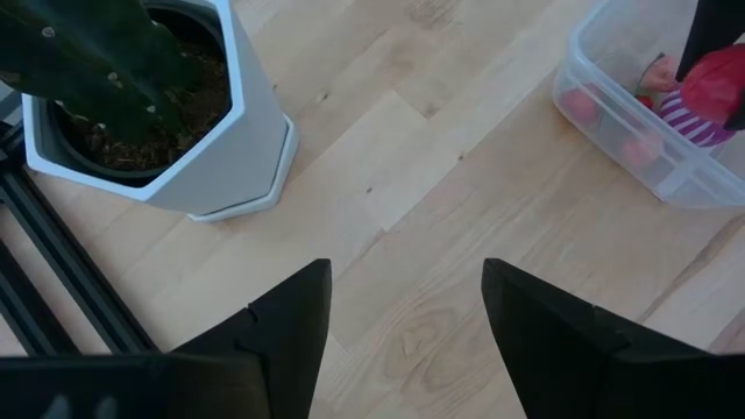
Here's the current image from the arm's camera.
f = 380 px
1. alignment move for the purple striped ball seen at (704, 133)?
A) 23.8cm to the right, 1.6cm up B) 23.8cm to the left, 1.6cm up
A
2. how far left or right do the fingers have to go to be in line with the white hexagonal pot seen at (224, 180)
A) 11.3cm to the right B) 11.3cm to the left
B
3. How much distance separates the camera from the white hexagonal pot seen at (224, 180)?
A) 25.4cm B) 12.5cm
A
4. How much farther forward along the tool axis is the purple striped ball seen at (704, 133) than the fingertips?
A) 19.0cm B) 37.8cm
A
